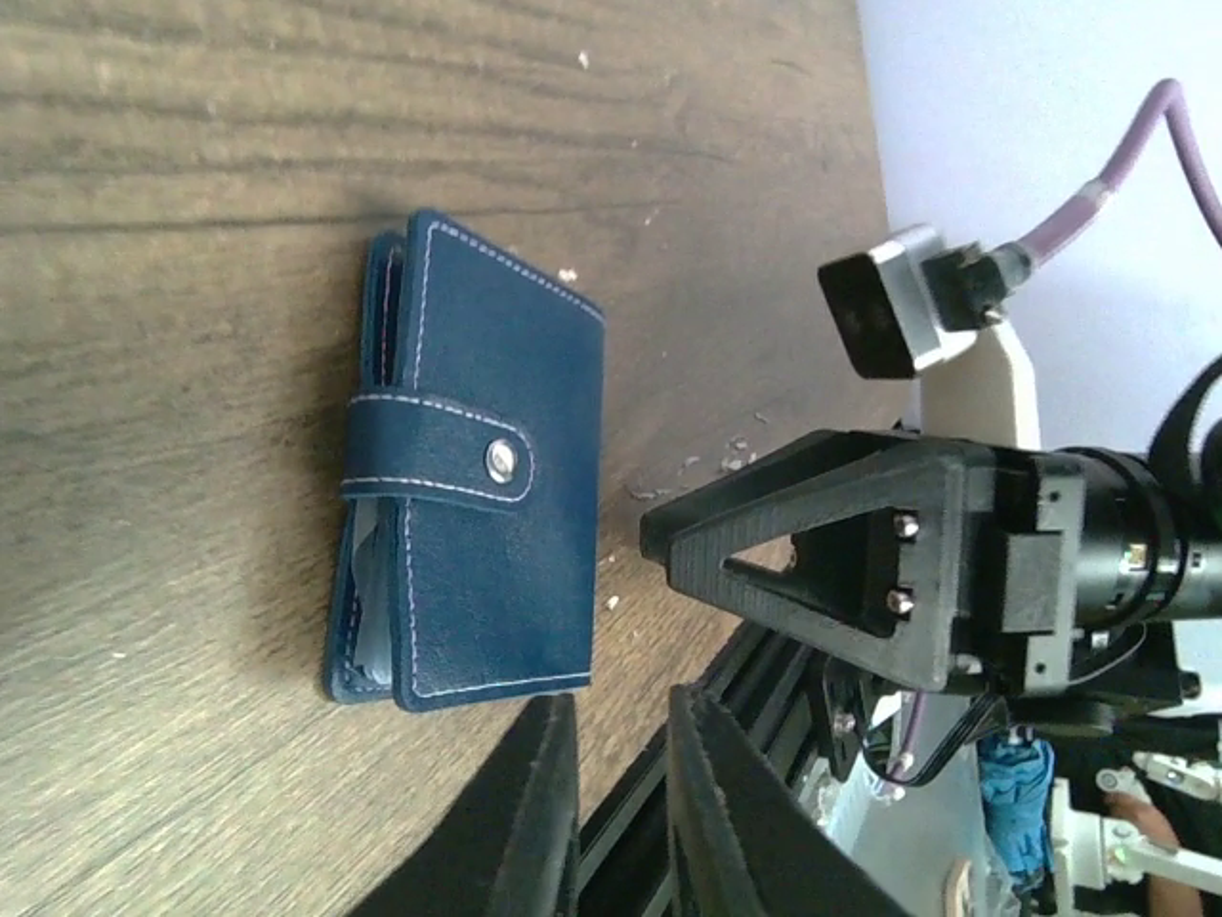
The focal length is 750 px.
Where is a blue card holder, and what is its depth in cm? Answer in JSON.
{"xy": [464, 572], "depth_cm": 15.7}
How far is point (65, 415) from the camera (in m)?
0.12
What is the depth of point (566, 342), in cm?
19.6
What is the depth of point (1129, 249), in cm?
58.6
